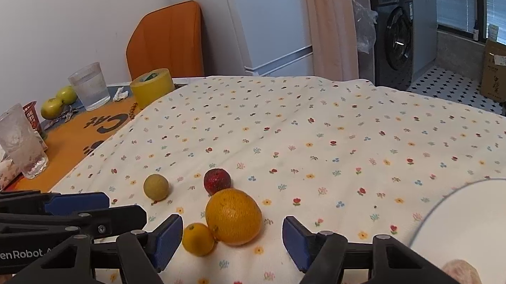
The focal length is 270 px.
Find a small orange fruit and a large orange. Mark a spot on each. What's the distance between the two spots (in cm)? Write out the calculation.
Small orange fruit: pixel (197, 240), depth ≈ 18.9 cm
Large orange: pixel (233, 214), depth ≈ 18.0 cm
Gap across the image ≈ 3.4 cm
Depth gap = 18.9 − 18.0 = 0.9 cm
Distance = √(gap across the image² + depth gap²) = √(3.4² + 0.9²) = 3.5 cm
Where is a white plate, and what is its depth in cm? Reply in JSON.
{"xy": [443, 238], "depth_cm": 12.3}
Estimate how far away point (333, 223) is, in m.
0.189
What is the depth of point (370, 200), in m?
0.194
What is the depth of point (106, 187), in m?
0.286
